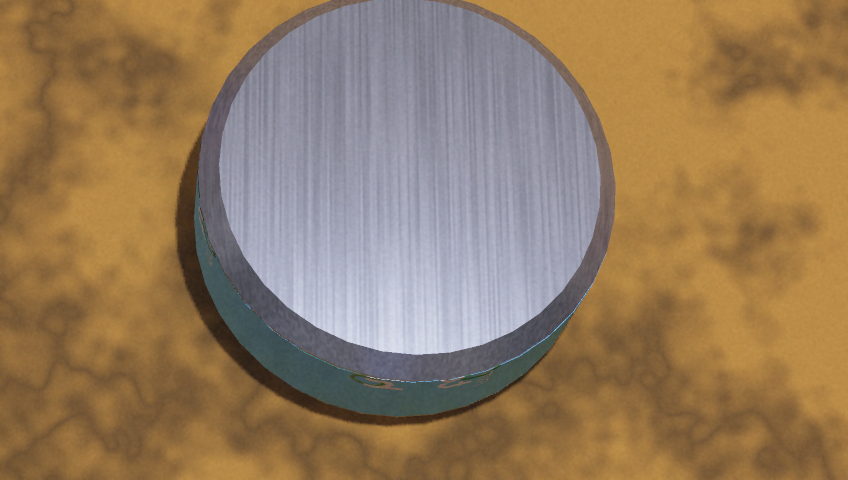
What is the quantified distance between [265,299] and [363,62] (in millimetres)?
54

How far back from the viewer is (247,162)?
1.306ft

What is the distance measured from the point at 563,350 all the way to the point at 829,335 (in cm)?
6.0

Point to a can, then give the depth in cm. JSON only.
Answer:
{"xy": [401, 203], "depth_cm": 39.9}

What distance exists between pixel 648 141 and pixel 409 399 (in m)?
0.089

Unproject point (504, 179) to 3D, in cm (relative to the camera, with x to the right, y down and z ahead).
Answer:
(1.6, -1.2, 40.4)

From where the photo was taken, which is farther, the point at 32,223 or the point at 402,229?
the point at 32,223

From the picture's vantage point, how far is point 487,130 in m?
0.408

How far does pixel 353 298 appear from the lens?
391mm

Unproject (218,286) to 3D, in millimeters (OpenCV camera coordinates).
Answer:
(-42, 9, 406)

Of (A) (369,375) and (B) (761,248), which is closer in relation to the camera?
(A) (369,375)

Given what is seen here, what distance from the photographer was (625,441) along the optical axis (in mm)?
425

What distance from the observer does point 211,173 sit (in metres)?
0.398

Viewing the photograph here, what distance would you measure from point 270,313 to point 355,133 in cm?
4.1

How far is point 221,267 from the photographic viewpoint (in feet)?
1.296

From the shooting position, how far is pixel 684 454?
16.77 inches

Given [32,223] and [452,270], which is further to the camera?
[32,223]

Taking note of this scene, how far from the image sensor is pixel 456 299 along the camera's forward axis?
394mm
